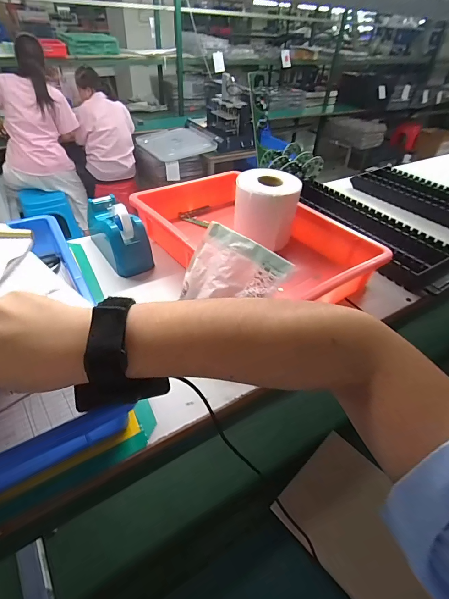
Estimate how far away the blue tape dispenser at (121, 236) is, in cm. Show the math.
Endpoints: (105, 196), (132, 276)
Physical span: about 13.4 cm
Span in the image = sqrt((132 - 105)^2 + (276 - 196)^2) = 84 px
Focal length: about 320 px
Depth = focal length * physical span / span in the image = 320 * 13.4 / 84 = 51.0 cm
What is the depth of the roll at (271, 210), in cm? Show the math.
Endpoints: (270, 168), (270, 250)
Physical span: about 13.7 cm
Span in the image = 250 - 168 = 82 px
Depth = focal length * physical span / span in the image = 320 * 13.7 / 82 = 53.5 cm
